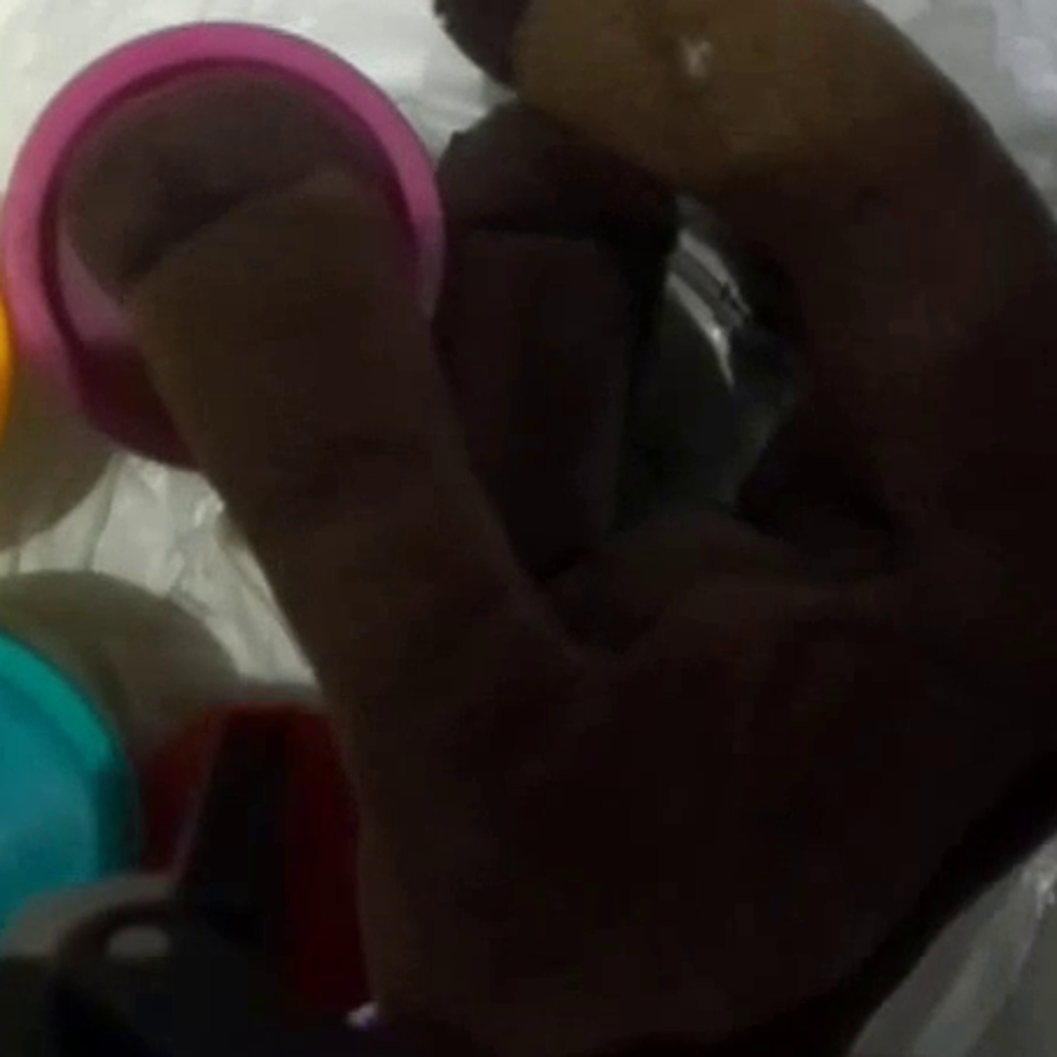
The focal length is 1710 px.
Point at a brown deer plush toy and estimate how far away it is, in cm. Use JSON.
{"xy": [729, 729], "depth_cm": 16.1}
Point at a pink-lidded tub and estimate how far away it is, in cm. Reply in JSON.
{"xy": [66, 320], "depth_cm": 19.0}
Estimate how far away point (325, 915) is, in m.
0.218
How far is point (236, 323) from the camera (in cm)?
16.5
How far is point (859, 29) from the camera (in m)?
0.165
